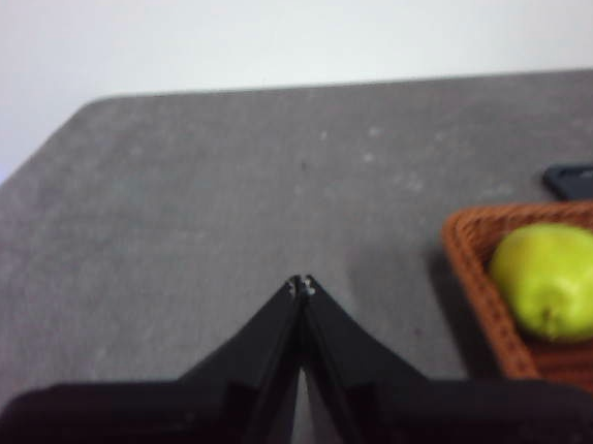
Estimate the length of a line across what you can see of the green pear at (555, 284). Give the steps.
Physical size ≈ 7.0 cm
Edge pixels: (555, 223), (555, 341)
Size in pixels = 341 − 223 = 118 px
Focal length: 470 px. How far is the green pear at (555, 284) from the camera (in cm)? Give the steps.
Distance = focal length × physical size / size in pixels = 470 × 7.0 / 118 = 27.9 cm
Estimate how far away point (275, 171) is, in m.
0.525
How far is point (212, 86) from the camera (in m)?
0.759
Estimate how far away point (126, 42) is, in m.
0.716
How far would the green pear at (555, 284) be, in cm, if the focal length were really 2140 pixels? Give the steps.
Distance = focal length × physical size / size in pixels = 2140 × 7.0 / 118 = 126.9 cm
